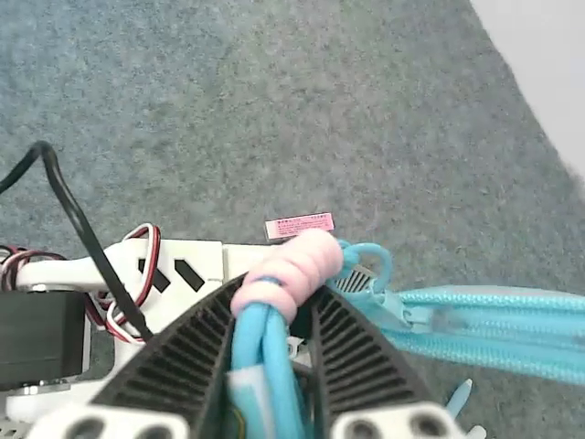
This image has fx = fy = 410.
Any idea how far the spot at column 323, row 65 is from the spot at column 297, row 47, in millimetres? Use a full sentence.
A straight line from the spot at column 323, row 65 to the spot at column 297, row 47 would be 33 mm long.
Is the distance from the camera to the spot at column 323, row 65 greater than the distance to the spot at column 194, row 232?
Yes.
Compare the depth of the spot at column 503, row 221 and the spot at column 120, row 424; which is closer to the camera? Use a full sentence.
In this photo, of the spot at column 503, row 221 and the spot at column 120, row 424, the one closer to the camera is the spot at column 120, row 424.
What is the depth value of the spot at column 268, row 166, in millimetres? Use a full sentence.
Seen from the camera, the spot at column 268, row 166 lies at a depth of 389 mm.
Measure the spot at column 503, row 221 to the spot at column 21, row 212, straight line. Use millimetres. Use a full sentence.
Taking depth into account, the spot at column 503, row 221 and the spot at column 21, row 212 are 463 mm apart.
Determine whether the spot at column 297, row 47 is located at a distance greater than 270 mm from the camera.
Yes.
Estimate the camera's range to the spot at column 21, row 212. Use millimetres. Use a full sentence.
The estimated depth of the spot at column 21, row 212 from the camera is 345 mm.
